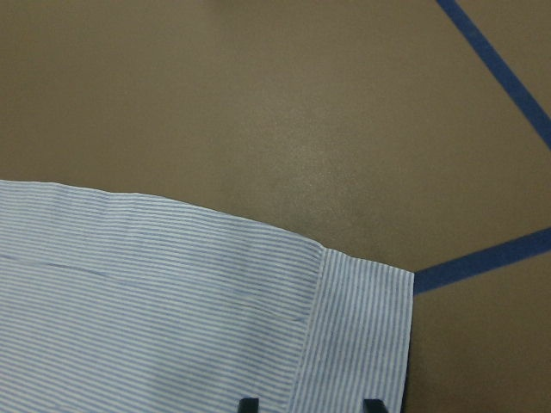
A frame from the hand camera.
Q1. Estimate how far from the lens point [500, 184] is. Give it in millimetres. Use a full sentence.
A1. Point [500, 184] is at a depth of 197 mm.

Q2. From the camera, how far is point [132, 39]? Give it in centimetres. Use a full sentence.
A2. Looking through the camera, point [132, 39] is about 31.7 cm away.

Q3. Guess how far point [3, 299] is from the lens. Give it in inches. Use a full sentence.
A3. Along the camera's viewing axis, point [3, 299] is 9.1 in out.

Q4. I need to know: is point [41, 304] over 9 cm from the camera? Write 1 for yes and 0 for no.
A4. 1

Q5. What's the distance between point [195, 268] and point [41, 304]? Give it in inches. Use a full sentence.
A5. Point [41, 304] lies at a distance from point [195, 268] of about 3.6 in.

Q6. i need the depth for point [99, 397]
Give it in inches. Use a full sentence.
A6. Point [99, 397] is at a depth of 7.6 in.

